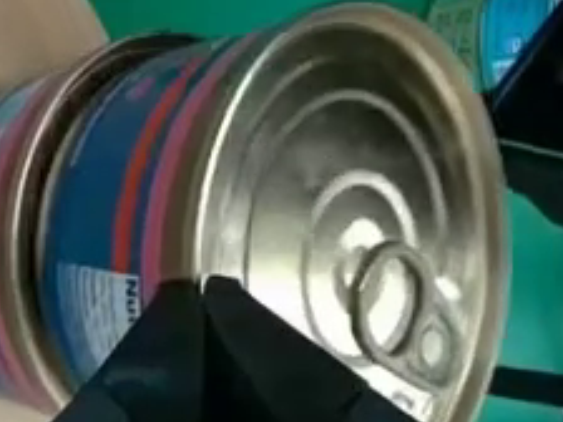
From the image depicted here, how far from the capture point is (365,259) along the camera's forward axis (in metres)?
0.144

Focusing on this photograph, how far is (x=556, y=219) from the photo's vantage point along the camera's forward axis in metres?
0.196

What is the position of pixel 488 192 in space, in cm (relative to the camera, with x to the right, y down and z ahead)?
(3.7, -0.4, 16.5)

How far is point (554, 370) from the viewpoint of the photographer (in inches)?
22.76

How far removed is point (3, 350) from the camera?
14.4 centimetres

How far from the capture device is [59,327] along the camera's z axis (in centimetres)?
13.2

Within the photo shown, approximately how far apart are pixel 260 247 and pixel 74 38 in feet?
0.298

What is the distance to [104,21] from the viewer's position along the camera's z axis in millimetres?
262

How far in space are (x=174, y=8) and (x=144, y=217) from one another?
187 millimetres

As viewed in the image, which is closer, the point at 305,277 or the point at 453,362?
the point at 305,277

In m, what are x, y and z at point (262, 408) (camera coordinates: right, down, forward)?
(-0.002, 0.017, 0.070)

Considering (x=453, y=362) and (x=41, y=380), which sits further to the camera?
(x=453, y=362)

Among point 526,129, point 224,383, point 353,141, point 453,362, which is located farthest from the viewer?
point 526,129

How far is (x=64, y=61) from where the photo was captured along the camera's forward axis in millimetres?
187

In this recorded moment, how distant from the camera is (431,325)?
0.515ft

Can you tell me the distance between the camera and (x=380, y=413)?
0.072 metres

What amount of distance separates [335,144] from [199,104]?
2.8 centimetres

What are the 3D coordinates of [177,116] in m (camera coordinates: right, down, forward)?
(-0.015, -0.014, 0.120)

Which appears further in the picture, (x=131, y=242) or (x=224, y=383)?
(x=131, y=242)

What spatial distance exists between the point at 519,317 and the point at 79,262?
44.0cm

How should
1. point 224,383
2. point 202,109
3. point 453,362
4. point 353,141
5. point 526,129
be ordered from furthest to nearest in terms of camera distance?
point 526,129 → point 453,362 → point 353,141 → point 202,109 → point 224,383

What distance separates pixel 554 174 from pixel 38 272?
4.18 inches

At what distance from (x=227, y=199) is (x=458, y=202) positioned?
58 millimetres
